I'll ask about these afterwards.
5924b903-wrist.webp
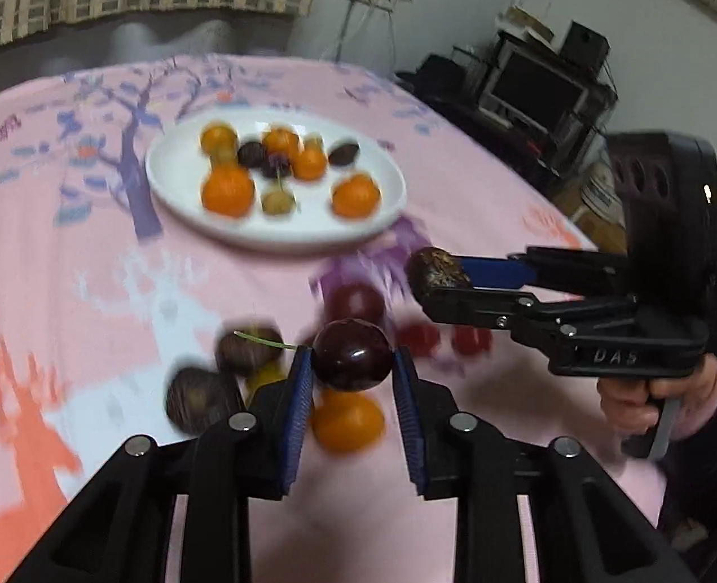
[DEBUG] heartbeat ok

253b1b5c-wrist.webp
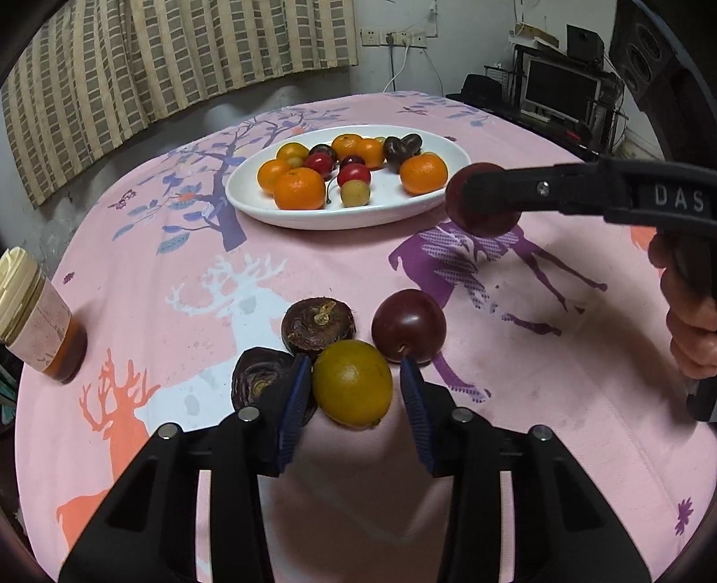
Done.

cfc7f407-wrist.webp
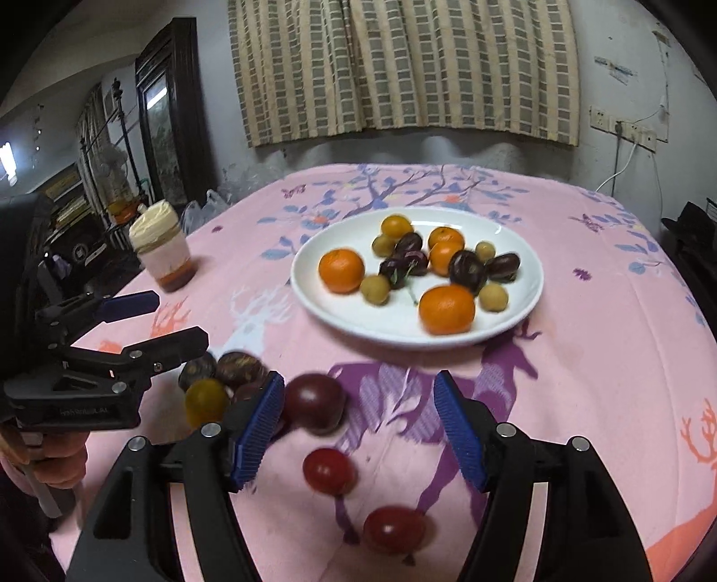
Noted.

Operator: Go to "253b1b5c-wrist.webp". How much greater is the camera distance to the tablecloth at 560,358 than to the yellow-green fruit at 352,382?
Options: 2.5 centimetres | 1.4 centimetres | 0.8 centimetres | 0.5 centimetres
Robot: 2.5 centimetres
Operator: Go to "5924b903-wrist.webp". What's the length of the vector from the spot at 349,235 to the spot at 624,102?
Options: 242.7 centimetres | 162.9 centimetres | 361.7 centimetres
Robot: 162.9 centimetres
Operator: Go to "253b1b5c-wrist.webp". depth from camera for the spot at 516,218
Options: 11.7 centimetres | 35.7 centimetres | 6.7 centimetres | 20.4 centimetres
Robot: 11.7 centimetres
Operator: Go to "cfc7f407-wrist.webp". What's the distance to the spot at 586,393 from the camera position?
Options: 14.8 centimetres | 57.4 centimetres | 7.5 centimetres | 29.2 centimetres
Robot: 14.8 centimetres
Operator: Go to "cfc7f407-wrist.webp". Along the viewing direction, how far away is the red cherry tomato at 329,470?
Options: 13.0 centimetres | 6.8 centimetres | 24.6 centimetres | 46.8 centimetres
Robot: 13.0 centimetres
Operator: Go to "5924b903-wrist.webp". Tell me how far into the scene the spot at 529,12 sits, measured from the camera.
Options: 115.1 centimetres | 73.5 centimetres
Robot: 115.1 centimetres
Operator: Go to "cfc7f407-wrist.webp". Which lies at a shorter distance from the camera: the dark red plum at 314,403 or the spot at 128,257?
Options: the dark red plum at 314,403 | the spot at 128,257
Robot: the dark red plum at 314,403
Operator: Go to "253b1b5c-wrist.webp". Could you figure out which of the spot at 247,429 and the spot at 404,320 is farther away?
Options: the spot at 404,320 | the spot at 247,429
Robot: the spot at 404,320
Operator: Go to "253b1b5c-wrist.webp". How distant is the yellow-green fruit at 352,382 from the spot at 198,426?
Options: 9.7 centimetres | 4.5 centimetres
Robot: 9.7 centimetres
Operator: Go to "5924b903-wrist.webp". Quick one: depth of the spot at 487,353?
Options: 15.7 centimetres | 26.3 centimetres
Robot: 26.3 centimetres
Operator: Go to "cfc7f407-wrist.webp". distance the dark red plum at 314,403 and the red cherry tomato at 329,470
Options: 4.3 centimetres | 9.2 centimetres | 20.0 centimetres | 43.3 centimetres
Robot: 4.3 centimetres
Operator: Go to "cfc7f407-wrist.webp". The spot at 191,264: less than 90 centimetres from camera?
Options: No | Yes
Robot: Yes
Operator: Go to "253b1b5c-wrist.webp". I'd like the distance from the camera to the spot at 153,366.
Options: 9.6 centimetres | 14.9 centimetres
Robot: 14.9 centimetres
